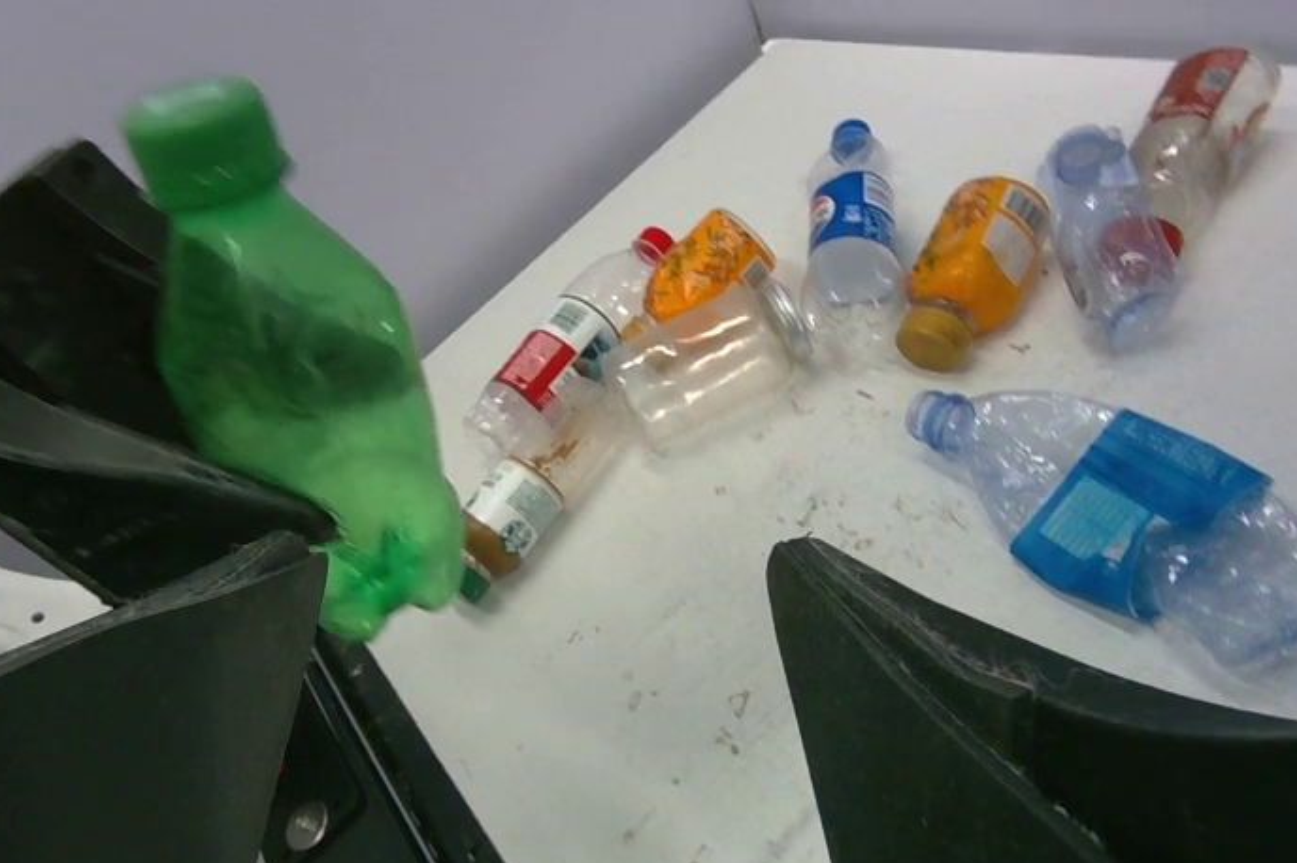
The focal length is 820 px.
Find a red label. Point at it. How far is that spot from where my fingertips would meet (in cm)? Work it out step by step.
Where the fingertips would meet: at (543, 551), depth: about 14.9 cm
Red label: at (545, 357), depth: about 59.7 cm
Ahead = object depth - fingertip depth = 59.7 - 14.9 = 44.8 cm
Right of the fingertips: about -0.7 cm
Down from the fingertips: about -8.7 cm
Straight-line distance = sqrt(ahead^2 + right^2 + down^2) = sqrt(44.8^2 + (-0.7)^2 + (-8.7)^2) = 45.6 cm
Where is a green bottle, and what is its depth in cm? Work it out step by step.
Location: (291, 366)
Edge pixels: (161, 91), (409, 601)
Apparent size = sqrt((409 - 161)^2 + (601 - 91)^2) = 567 px
True size: about 14.5 cm
Distance from the camera = focal length * true size / apparent size = 820 * 14.5 / 567 = 21.0 cm
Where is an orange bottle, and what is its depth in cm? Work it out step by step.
Location: (973, 272)
Edge pixels: (926, 367), (1019, 181)
Apparent size = sqrt((1019 - 926)^2 + (367 - 181)^2) = 208 px
True size: about 12.3 cm
Distance from the camera = focal length * true size / apparent size = 820 * 12.3 / 208 = 48.5 cm
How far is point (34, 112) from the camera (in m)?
0.573
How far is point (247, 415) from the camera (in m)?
0.203
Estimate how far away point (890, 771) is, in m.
0.098
